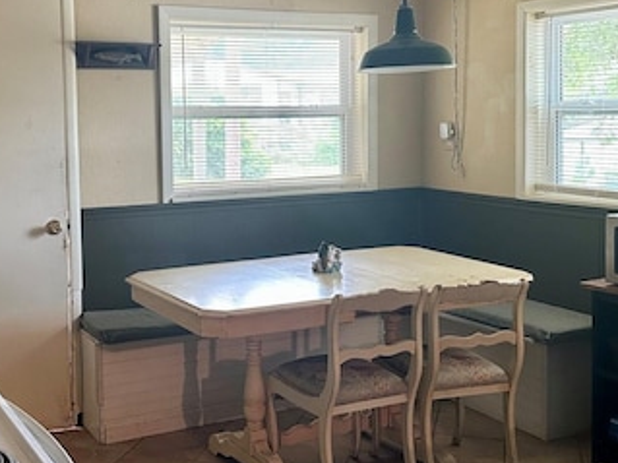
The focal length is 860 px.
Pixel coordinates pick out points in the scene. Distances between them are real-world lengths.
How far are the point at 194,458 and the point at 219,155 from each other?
1525mm

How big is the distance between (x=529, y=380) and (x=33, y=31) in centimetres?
271

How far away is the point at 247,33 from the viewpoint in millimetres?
4371

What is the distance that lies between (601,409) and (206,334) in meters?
1.60

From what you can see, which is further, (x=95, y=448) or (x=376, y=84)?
(x=376, y=84)

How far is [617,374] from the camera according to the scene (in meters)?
3.47

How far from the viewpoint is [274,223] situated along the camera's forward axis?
451 centimetres

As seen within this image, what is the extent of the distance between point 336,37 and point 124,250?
1656 millimetres

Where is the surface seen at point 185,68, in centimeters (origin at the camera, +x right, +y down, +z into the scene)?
(-62, -81, 420)

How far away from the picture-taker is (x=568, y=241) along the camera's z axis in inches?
164

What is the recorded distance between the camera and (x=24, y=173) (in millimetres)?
3754

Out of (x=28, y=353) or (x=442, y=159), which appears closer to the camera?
(x=28, y=353)

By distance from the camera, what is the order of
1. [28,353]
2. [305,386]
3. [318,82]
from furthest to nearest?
[318,82]
[28,353]
[305,386]

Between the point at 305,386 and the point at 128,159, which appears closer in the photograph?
the point at 305,386

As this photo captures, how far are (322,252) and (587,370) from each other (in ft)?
4.37

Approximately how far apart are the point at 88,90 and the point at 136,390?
140 centimetres

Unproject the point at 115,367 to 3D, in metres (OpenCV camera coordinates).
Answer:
(-0.86, 0.60, 3.77)

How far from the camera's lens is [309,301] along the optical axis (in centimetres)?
309

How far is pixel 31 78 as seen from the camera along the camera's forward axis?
146 inches

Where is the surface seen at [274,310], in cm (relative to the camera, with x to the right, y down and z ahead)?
(-13, 28, 303)

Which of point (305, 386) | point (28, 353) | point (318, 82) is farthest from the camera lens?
point (318, 82)

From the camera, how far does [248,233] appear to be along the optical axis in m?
4.44

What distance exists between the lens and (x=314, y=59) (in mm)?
4619
